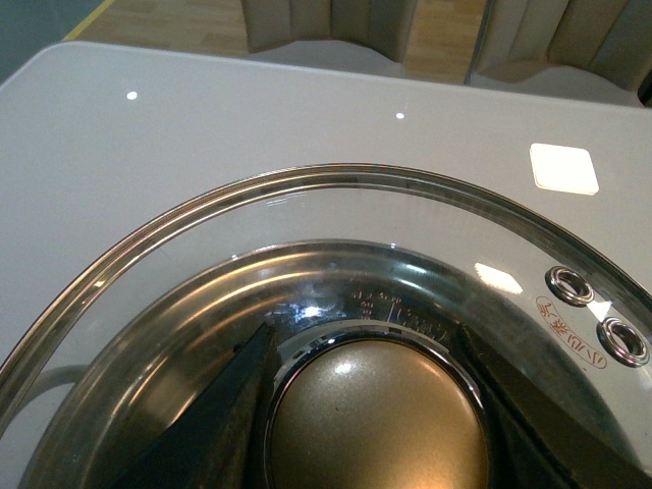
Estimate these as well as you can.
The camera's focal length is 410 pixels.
Query: What's the camera's distance to the brass knob at (378,418)?
Result: The image puts the brass knob at (378,418) at a depth of 7.8 centimetres.
Query: Report the point-to-point distance between the brass knob at (378,418) and the spot at pixel (514,149).
Result: The brass knob at (378,418) and the spot at pixel (514,149) sit about 47.0 centimetres from each other.
Query: Range to the spot at pixel (518,468)?
Result: The spot at pixel (518,468) appears at a camera distance of 6.8 centimetres.
Query: The spot at pixel (429,237) — depth?
Result: The spot at pixel (429,237) sits 18.1 centimetres from the camera.
Query: Give me the range from the camera to the spot at pixel (78,133).
Result: From the lens, the spot at pixel (78,133) is about 48.6 centimetres away.
